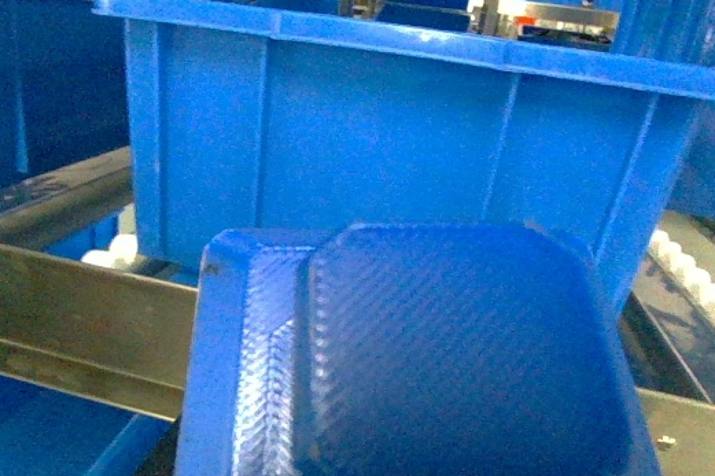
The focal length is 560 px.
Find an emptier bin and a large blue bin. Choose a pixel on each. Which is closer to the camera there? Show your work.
Emptier bin: pixel (275, 118), depth ≈ 32.0 cm
Large blue bin: pixel (0, 88), depth ≈ 43.5 cm
Depths: 32.0 < 43.5
Closer to the camera: emptier bin
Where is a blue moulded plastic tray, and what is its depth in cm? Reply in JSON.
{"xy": [332, 401], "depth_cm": 6.8}
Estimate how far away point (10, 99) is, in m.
0.449
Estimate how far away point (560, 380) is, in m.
0.065
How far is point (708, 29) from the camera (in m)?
0.616
